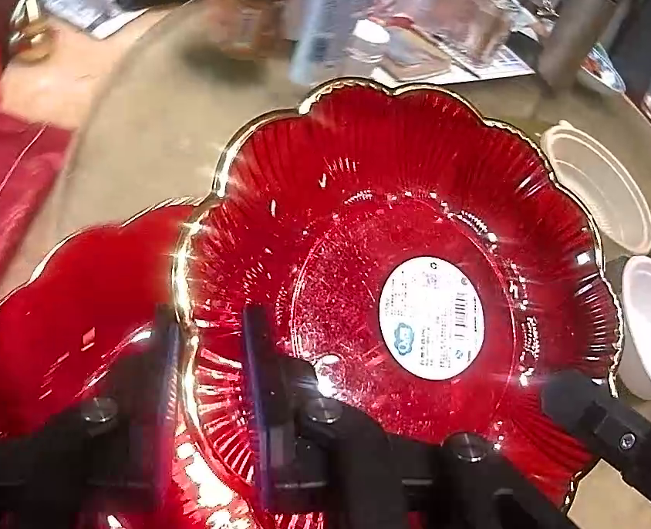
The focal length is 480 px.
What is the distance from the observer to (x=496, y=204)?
18.0cm

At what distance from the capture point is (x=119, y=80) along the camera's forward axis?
0.333 m

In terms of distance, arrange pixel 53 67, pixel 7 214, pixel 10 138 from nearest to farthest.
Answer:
pixel 7 214, pixel 10 138, pixel 53 67

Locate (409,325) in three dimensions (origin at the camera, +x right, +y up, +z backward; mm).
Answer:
(29, -20, -158)

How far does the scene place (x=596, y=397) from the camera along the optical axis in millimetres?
138

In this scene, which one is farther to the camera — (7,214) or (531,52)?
(531,52)

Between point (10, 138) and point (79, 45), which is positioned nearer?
point (10, 138)

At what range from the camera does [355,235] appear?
0.160 meters

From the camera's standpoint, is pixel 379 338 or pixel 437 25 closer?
pixel 379 338

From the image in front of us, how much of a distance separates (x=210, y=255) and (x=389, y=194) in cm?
7.5

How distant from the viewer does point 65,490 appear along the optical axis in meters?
0.058

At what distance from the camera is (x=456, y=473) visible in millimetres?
74

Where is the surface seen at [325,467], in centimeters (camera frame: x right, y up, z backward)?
(0.2, -3.5, -7.7)

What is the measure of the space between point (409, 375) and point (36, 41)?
37.4 cm

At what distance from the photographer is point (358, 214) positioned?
0.162 metres

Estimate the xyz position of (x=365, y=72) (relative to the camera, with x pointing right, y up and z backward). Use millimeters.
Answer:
(40, 161, -383)

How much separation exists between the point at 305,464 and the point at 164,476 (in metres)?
0.024

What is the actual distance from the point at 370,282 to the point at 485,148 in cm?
7.1

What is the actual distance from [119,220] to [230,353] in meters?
0.190

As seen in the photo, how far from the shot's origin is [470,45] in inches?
19.18

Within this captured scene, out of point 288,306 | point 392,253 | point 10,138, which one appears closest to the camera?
point 288,306

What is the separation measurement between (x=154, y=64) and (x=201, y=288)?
12.45 inches

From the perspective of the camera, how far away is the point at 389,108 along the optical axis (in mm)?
161
